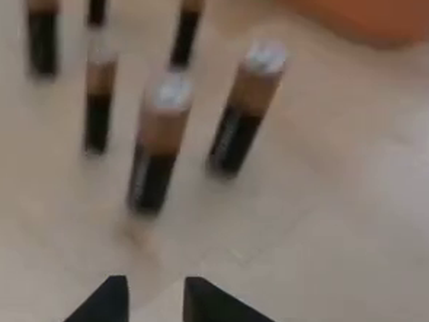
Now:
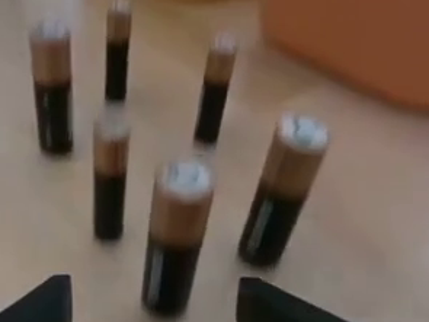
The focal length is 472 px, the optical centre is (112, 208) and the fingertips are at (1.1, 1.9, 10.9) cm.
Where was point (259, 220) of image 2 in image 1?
[226, 134]
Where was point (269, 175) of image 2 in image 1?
[235, 95]
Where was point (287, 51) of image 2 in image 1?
out of view
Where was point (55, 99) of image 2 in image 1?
[46, 24]
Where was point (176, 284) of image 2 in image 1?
[155, 187]
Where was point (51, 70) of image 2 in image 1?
out of view
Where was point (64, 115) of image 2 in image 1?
[53, 39]
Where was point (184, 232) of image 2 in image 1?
[166, 140]
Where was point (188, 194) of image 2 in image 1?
[171, 108]
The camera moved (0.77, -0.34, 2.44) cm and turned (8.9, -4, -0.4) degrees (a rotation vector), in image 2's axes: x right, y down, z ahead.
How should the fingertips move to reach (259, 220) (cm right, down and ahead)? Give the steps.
Same point in image 1: (226, 134)
Lens distortion: small
With the camera's turn undone = (226, 134) rotated by (-8.9, 4, 0.4) degrees = (260, 208)
Parallax in y = 208 - 220 = -12 px
Pixels from centre = 208 - 208 = 0 px
Depth = (focal length * move down - pixels from centre * move ahead) / parallax = (472 * (-0.34) - 0 * 2.44) / (-12) = (-160.48 - 0) / (-12) = -160.48 / (-12) = 13.4 cm
Right of the camera = (x - centre x) * depth / focal length = (259 - 112) * 13.4 / 472 = 4.2 cm
Down from the camera = (y - centre y) * depth / focal length = (220 - 208) * 13.4 / 472 = 0.3 cm
From the fingertips = (right, down, depth) - fingertips = (4.2, 0.3, 13.4) - (1.1, 1.9, 10.9) = (3.1, -1.6, 2.5) cm
Between the fingers? no
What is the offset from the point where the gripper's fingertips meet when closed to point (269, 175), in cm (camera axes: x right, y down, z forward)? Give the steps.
Same point in image 1: (235, 95)
Lens distortion: small
With the camera's turn undone = (235, 95) rotated by (-8.9, 4, 0.4) degrees = (268, 170)
Parallax in y = 170 - 175 = -5 px, too small to triangulate
Estimated depth ~ 12.8 cm
Right of the camera = (x - centre x) * depth / focal length = (269 - 112) * 12.8 / 472 = 4.3 cm
Down from the camera = (y - centre y) * depth / focal length = (175 - 208) * 12.8 / 472 = -0.9 cm
From the fingertips = (right, down, depth) - fingertips = (4.3, -0.9, 12.8) - (1.1, 1.9, 10.9) = (3.2, -2.8, 1.9) cm
Between the fingers? no
